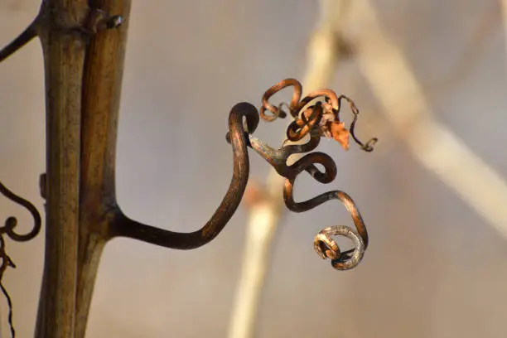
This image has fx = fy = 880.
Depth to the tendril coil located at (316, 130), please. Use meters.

Approximately 0.128 meters.

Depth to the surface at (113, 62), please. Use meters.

Approximately 0.137 meters.

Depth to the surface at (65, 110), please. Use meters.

Approximately 0.129 meters.

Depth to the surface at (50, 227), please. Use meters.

Approximately 0.133 meters.

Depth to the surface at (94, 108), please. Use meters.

Approximately 0.137 meters.

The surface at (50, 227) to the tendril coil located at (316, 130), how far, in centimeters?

Approximately 4.3 centimeters.

